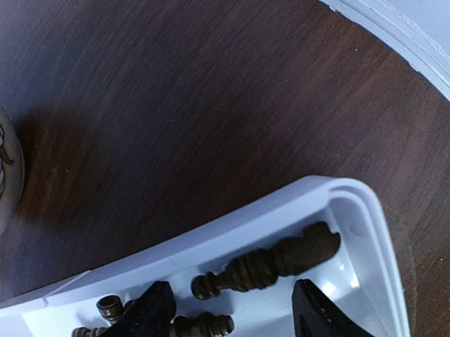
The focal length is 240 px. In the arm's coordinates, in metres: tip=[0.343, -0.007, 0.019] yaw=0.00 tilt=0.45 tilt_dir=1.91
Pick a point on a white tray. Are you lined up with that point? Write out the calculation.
White tray: at (360, 279)
Where the gripper would land: (235, 285)
Gap right in the picture ~ 0.059 m
Gap up in the picture ~ 0.001 m
Picture right, in the arm's axes = (cos(yaw), sin(yaw)) = (cos(0.00), sin(0.00)) = (1.000, 0.000)
Picture up, in the arm's axes = (-sin(yaw), cos(yaw)) = (0.000, 1.000)
Move = gap right * picture right + gap up * picture up = 0.059 * (1.000, 0.000) + 0.001 * (0.000, 1.000) = (0.059, 0.001) m
New position = tip + move = (0.343, -0.007) + (0.059, 0.001) = (0.402, -0.006) m
Length of the move = sqrt(0.059**2 + 0.001**2) = 0.059 m
Lined up (within 0.02 m)? 0.059 >= 0.02, so no
